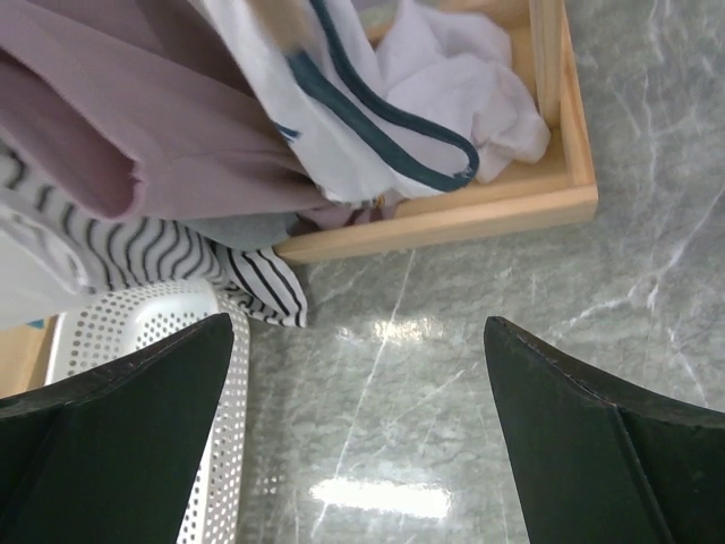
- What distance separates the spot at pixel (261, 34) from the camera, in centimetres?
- approx. 18.1 cm
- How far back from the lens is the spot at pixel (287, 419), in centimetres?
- approx. 47.7 cm
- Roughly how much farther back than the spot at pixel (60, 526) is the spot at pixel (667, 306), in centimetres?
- approx. 29.5 cm
